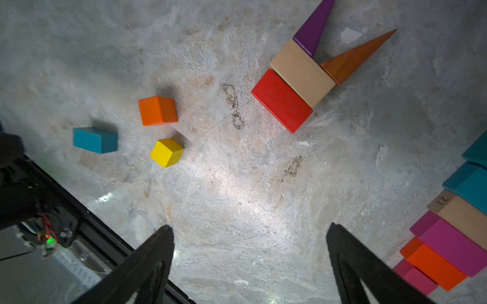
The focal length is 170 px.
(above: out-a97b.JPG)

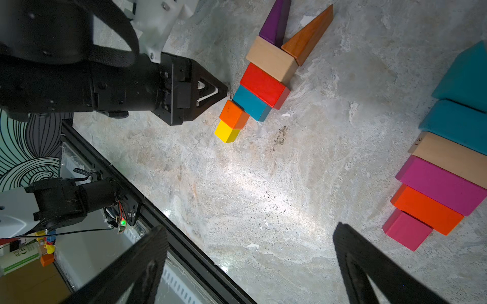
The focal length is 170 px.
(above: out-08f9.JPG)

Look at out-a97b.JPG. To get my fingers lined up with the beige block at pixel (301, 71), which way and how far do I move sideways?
right: 5.0 centimetres

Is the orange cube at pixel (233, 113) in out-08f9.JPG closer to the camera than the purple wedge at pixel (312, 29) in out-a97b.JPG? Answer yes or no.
no

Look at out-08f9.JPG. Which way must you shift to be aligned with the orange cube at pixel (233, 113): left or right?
left

